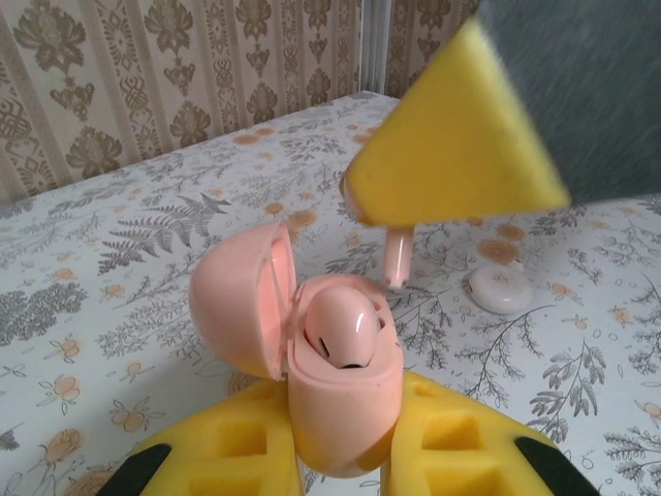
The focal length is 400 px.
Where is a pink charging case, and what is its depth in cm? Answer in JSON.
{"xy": [249, 309], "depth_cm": 6.0}
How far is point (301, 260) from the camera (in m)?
0.377
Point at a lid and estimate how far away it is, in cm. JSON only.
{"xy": [244, 283], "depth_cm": 6.2}
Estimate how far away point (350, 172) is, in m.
0.085
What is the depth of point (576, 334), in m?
0.308
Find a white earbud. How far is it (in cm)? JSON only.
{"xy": [501, 289], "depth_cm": 32.1}
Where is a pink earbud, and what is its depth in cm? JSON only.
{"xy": [343, 326], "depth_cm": 6.6}
